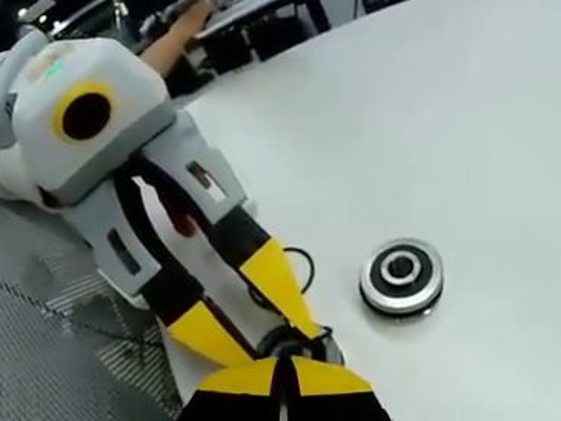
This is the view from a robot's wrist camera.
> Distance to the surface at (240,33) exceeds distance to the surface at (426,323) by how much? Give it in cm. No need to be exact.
The surface at (240,33) is 284 centimeters farther back.
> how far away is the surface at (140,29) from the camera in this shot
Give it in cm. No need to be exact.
I'd estimate 314 centimeters.
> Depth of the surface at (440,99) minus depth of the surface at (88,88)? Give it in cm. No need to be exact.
Around 17 centimeters deeper.
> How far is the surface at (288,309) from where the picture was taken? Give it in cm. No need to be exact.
That's 14 centimeters.
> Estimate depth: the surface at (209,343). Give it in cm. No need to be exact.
13 centimeters from the camera.
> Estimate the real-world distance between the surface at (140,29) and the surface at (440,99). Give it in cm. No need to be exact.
Close to 394 centimeters.
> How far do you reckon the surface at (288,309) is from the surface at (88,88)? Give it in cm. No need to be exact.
12 centimeters
